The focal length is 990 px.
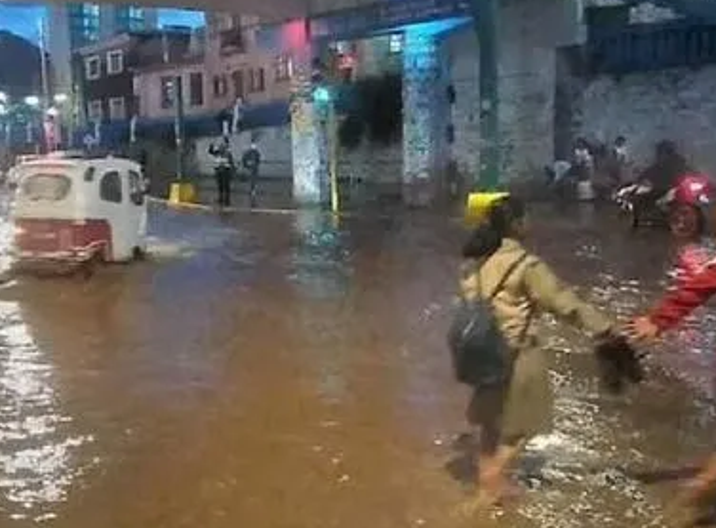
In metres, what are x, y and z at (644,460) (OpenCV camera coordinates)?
(1.81, 1.24, 6.21)

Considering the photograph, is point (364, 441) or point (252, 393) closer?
point (364, 441)

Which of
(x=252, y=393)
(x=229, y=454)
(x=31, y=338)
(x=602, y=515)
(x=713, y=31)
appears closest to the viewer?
(x=602, y=515)

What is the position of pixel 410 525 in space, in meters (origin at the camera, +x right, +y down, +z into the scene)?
(0.28, 1.39, 5.30)

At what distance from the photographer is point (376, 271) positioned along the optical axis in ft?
49.5

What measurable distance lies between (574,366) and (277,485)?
365 cm

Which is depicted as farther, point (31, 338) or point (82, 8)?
point (82, 8)

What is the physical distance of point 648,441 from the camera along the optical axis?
661 centimetres

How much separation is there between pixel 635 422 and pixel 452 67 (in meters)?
23.3

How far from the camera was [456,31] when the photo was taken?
1116 inches

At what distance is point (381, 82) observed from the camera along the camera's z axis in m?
37.3

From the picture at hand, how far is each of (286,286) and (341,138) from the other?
25.0 metres

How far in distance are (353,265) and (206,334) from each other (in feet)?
17.9

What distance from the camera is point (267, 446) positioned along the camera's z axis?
6801 millimetres

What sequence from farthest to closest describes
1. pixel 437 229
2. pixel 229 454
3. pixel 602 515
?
pixel 437 229 → pixel 229 454 → pixel 602 515

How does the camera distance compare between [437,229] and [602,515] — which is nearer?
[602,515]

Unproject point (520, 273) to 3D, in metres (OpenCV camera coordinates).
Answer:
(0.82, 0.05, 4.98)

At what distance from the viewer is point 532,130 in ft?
94.4

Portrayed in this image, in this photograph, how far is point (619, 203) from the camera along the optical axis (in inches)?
835

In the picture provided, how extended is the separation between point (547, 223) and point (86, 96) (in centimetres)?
4872

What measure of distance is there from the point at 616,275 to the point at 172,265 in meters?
7.15

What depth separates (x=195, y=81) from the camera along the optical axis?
2112 inches

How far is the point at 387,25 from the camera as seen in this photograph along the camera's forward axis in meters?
26.1
